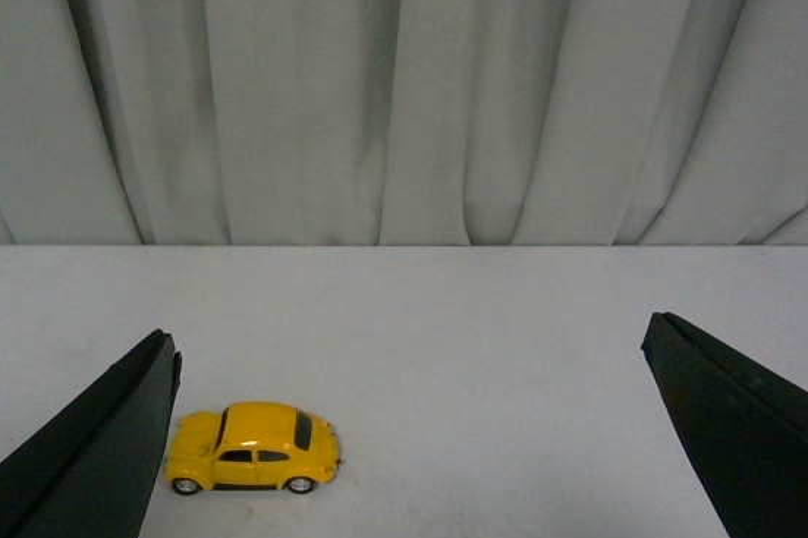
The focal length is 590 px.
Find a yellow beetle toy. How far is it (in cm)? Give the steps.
Location: (252, 447)
Endpoints: (251, 402), (253, 488)
Span in the image = √((253 − 251)² + (488 − 402)²) = 86 px
Actual span ≈ 4.8 cm
Depth = focal length × actual span / span in the image = 590 × 4.8 / 86 = 32.9 cm
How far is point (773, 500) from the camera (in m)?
0.075
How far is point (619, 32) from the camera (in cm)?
41.2
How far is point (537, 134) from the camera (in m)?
0.490
